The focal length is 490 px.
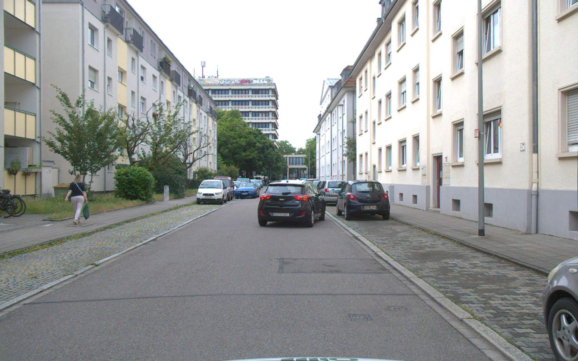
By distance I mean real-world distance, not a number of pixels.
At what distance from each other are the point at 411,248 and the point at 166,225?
9.26m

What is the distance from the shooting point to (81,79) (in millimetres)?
30978

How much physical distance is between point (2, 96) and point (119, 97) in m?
16.4

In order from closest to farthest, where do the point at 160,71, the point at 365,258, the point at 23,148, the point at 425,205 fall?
the point at 365,258 < the point at 425,205 < the point at 23,148 < the point at 160,71

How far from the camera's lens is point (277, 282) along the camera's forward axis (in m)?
7.23

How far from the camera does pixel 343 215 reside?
67.3 feet

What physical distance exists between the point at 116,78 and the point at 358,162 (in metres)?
20.6

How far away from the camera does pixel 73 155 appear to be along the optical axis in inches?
982

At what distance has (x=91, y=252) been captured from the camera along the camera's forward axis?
35.6 ft

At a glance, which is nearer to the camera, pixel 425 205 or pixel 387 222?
pixel 387 222

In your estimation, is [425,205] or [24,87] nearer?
[425,205]

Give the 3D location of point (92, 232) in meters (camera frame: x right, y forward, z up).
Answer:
(-6.01, 14.56, -1.57)

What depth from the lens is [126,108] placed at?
132ft

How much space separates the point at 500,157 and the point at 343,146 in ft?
109

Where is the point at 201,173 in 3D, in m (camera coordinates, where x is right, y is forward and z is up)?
(-11.78, 62.20, 0.55)

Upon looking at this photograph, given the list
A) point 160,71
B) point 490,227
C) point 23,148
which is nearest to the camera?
point 490,227

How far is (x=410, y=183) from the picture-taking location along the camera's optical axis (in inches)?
939

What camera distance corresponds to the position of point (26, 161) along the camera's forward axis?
2489 centimetres

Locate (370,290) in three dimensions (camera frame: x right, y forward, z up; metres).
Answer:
(1.05, 6.70, -1.48)

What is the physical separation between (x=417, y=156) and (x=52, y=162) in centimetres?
2101

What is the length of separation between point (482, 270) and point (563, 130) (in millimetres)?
5164

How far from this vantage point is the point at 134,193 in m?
27.4

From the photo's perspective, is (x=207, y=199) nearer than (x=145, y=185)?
No
